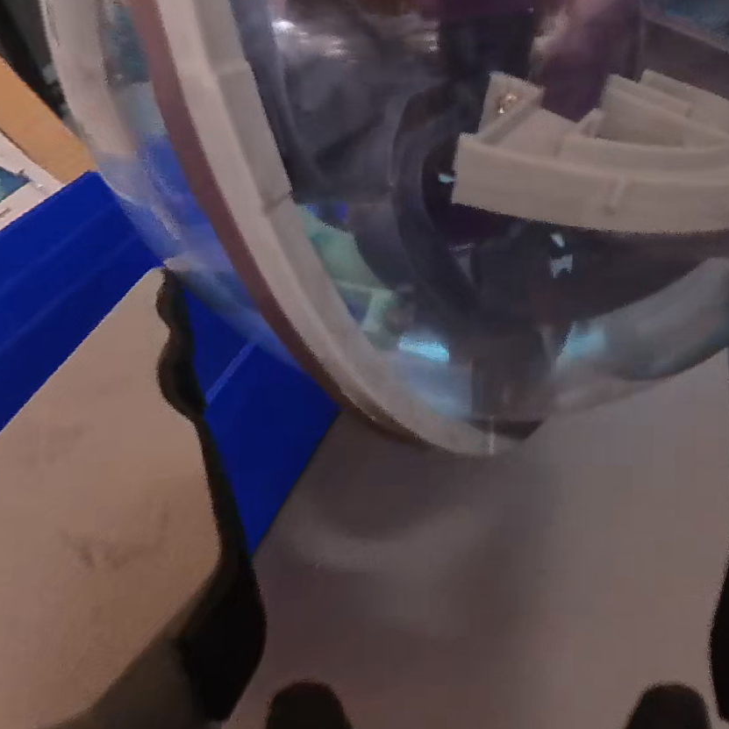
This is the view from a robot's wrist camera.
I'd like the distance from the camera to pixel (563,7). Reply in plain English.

Pixel (563,7) is at a depth of 8.0 centimeters.

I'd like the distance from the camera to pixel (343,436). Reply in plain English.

Pixel (343,436) is at a depth of 41.0 centimeters.

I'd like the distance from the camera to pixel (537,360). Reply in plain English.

Pixel (537,360) is at a depth of 10.1 centimeters.

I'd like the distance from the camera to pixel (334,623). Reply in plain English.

Pixel (334,623) is at a depth of 32.7 centimeters.

